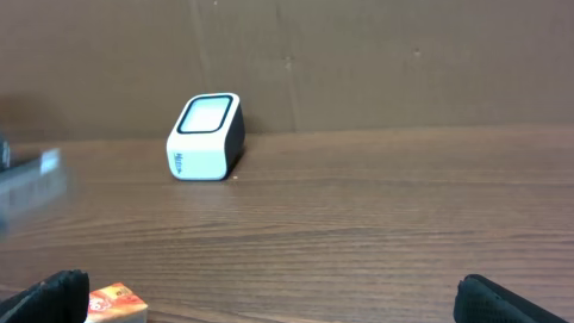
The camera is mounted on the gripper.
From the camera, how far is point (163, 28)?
Looks like 62.3 centimetres.
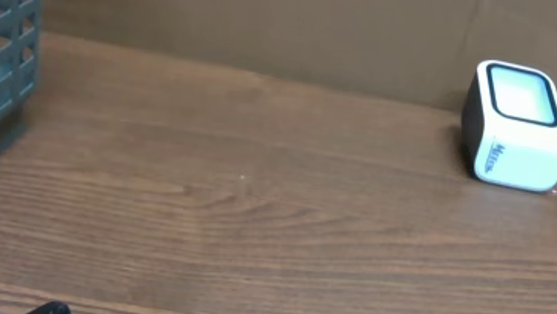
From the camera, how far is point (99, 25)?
Looks like 61.8 centimetres.
